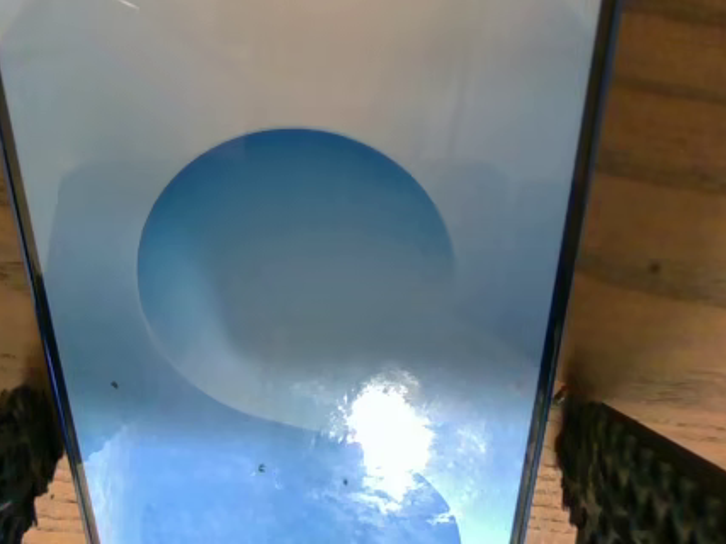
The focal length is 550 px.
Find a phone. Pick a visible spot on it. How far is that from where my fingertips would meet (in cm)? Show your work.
Where the fingertips would meet: pixel (301, 434), depth ≈ 9.5 cm
Phone: pixel (296, 104), depth ≈ 6.6 cm
Forward = object depth − fingertip depth = 6.6 − 9.5 = -2.9 cm
Right of the fingertips ≈ 0.0 cm
Down from the fingertips ≈ -5.0 cm
Total distance = √(forward² + right² + down²) = √((-2.9)² + 0.0² + (-5.0)²) = 5.8 cm
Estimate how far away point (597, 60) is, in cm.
6.4
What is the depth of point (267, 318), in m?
0.08
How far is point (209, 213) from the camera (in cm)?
7.2
